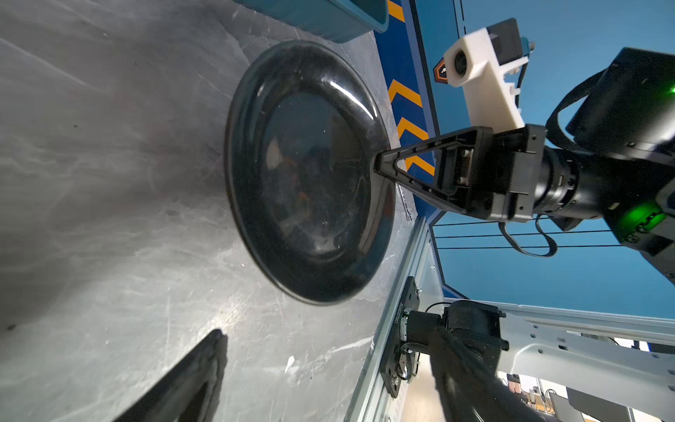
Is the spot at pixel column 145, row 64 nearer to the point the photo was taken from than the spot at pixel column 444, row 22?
Yep.
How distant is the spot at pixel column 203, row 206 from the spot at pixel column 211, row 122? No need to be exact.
Approx. 58 millimeters.
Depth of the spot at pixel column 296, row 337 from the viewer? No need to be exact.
Approx. 221 millimeters.
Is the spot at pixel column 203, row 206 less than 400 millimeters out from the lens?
Yep.
